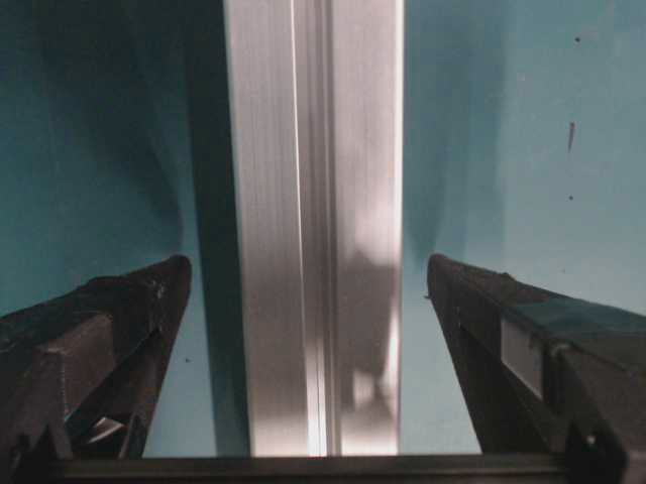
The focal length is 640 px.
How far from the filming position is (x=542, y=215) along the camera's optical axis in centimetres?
16.8

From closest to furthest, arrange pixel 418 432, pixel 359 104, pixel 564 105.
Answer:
pixel 359 104, pixel 564 105, pixel 418 432

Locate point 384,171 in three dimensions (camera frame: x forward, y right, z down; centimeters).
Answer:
(11.5, 1.3, -1.2)

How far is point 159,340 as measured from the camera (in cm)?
14.6

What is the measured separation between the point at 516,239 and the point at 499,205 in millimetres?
11

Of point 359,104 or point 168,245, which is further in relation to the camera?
point 168,245

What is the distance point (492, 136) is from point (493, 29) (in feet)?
0.085

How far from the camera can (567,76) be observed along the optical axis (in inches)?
6.21

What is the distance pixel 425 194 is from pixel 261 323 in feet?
0.210

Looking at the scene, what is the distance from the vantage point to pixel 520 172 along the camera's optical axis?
16.5 centimetres

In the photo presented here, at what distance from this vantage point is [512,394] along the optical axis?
12.6cm

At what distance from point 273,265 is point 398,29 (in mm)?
48

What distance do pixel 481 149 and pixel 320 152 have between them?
0.064m

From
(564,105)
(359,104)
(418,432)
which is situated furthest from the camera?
(418,432)

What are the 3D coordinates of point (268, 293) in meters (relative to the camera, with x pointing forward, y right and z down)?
(0.124, -0.008, 0.011)

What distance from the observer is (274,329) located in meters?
0.126

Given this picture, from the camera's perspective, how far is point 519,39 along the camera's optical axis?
0.513ft

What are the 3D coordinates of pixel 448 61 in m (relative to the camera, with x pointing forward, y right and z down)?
(0.159, 0.034, -0.044)

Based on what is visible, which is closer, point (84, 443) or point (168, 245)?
point (84, 443)

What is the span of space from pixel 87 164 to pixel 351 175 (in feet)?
0.284

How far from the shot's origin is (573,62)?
15.7cm

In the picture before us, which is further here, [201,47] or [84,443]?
[201,47]

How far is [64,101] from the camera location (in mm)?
166
